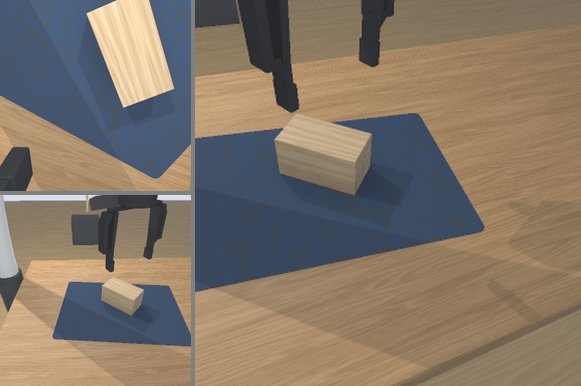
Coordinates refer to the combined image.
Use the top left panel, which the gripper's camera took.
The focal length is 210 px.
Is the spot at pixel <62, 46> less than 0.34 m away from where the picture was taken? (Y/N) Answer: Y
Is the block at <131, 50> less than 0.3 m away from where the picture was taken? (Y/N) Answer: Y
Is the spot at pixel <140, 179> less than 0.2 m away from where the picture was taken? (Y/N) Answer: N
